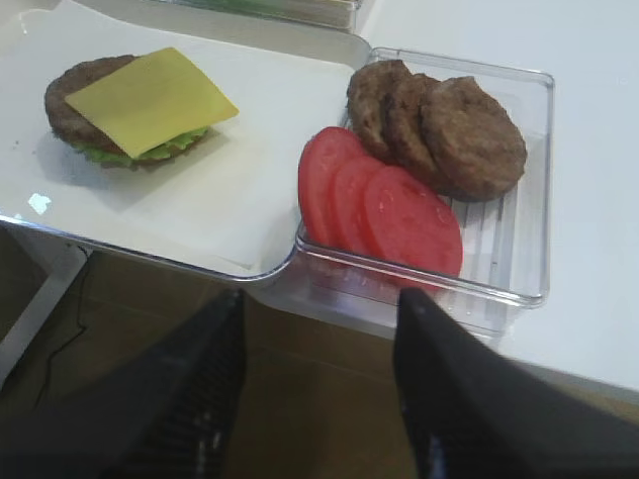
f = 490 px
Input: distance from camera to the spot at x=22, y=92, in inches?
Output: Depth: 16.0 inches.
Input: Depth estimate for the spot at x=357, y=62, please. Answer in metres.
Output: The depth is 0.423 metres.
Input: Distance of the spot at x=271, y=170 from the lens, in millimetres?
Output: Roughly 360 millimetres.
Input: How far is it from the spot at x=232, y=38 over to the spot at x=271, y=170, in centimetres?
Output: Somewhere around 16.4 centimetres.
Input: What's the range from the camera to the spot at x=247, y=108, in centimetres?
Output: Depth: 39.8 centimetres.
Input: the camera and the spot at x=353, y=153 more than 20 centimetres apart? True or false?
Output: True.
